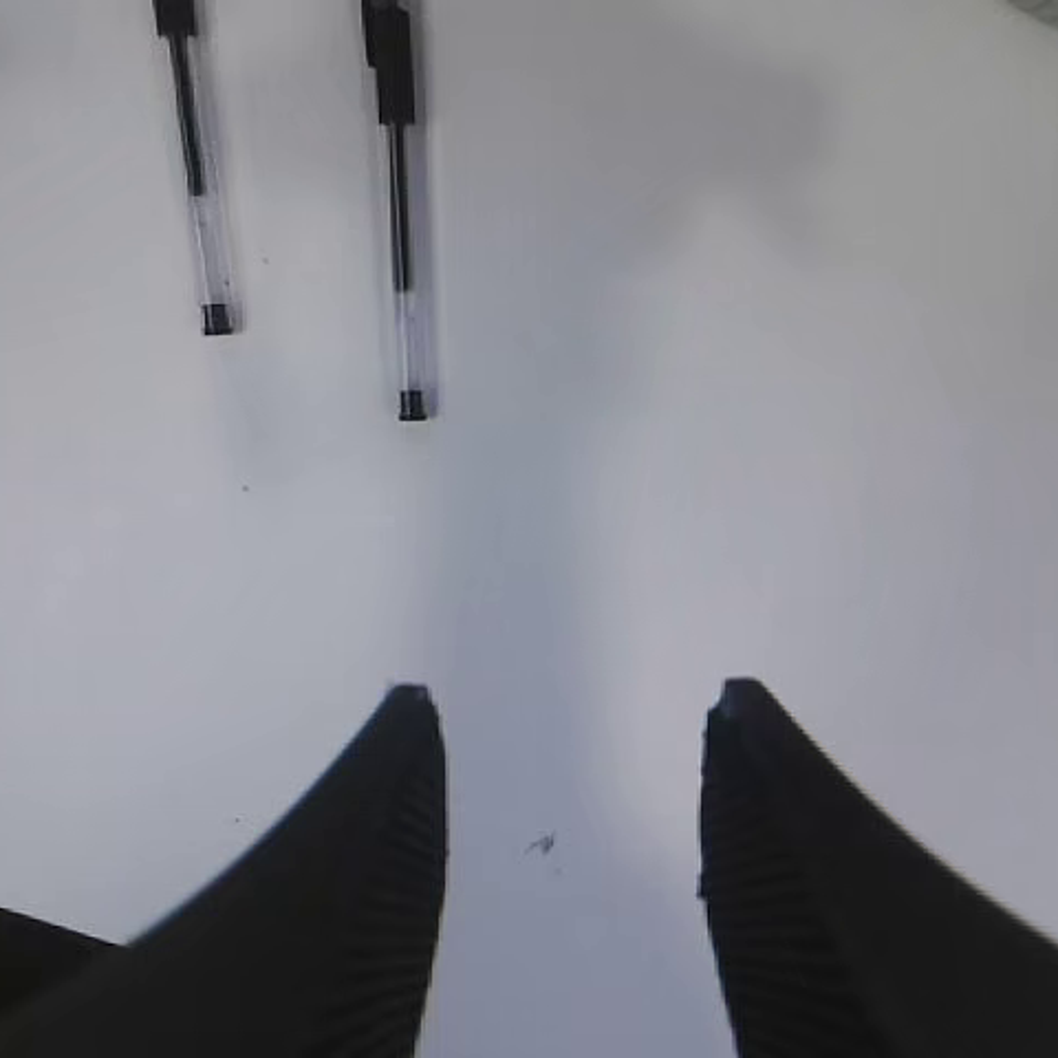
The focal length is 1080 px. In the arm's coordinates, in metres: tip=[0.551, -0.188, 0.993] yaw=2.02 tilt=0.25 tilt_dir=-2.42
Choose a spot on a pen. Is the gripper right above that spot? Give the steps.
Pen: pixel (186, 54)
Where the gripper would land: (598, 449)
Error right in the picture ~ -0.116 m
Error up in the picture ~ 0.110 m
Picture right, in the arm's axes = (cos(yaw), sin(yaw)) = (cos(2.02), sin(2.02)) = (-0.434, 0.901)
Picture up, in the arm's axes = (-sin(yaw), cos(yaw)) = (-0.901, -0.434)
Move = error right * picture right + error up * picture up = -0.116 * (-0.434, 0.901) + 0.110 * (-0.901, -0.434) = (-0.049, -0.152) m
Target = tip + move = (0.551, -0.188) + (-0.049, -0.152) = (0.502, -0.340) m
Distance to move = sqrt((-0.049)**2 + (-0.152)**2) = 0.160 m
Lined up (within 0.02 m)? 0.160 >= 0.02, so no
